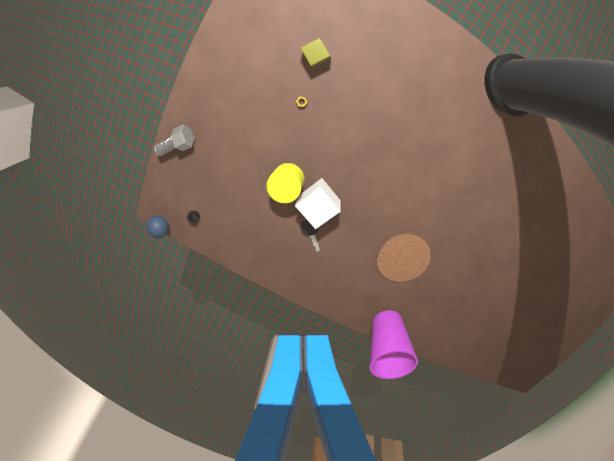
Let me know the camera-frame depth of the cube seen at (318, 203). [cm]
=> 36.9 cm.
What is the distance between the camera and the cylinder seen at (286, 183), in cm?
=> Somewhere near 36.3 cm.
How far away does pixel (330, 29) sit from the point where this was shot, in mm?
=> It's 303 mm away.
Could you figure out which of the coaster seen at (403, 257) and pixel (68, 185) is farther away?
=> It's pixel (68, 185).
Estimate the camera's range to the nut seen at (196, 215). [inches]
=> Approximately 17.1 in.
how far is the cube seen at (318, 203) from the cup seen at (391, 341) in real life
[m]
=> About 0.245 m.
